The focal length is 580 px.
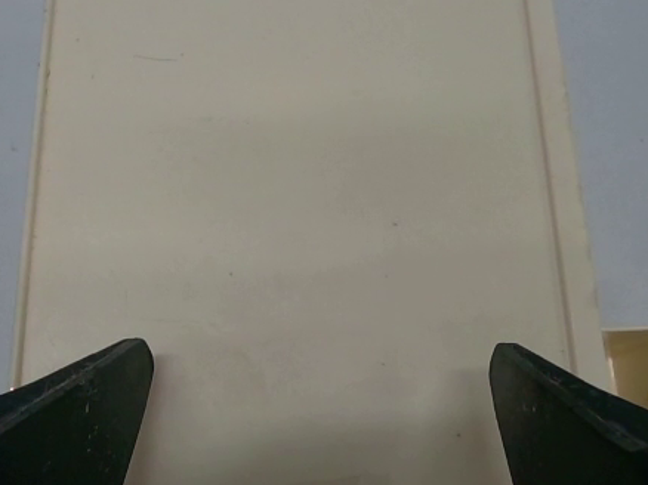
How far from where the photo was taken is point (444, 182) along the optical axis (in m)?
0.182

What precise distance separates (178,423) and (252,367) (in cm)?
2.4

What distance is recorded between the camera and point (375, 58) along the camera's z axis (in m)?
0.193

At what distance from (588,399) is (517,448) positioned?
0.113ft

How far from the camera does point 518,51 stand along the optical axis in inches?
7.85

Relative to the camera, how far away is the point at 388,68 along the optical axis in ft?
0.632

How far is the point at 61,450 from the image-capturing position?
101mm

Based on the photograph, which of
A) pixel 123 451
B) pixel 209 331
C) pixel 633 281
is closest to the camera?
pixel 123 451

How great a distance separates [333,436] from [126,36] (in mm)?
137

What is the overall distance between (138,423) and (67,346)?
0.104ft

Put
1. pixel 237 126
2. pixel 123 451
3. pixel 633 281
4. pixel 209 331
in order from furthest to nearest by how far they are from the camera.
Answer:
pixel 633 281 → pixel 237 126 → pixel 209 331 → pixel 123 451

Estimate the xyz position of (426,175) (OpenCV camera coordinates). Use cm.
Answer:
(3.2, -2.1, 18.2)

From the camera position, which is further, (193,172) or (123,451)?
(193,172)

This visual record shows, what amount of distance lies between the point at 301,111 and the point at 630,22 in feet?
1.474

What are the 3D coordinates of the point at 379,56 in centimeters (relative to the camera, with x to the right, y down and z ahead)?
(1.8, -6.0, 19.4)

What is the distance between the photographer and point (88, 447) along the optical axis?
111 millimetres

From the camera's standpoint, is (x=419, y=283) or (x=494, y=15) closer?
(x=419, y=283)

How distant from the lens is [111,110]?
177 mm

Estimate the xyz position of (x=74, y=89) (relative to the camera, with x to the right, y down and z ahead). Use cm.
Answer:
(-7.4, -4.5, 17.8)

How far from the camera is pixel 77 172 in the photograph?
17.0 cm

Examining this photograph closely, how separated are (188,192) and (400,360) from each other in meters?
0.079

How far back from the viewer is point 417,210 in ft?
0.585

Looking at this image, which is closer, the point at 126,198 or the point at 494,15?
the point at 126,198
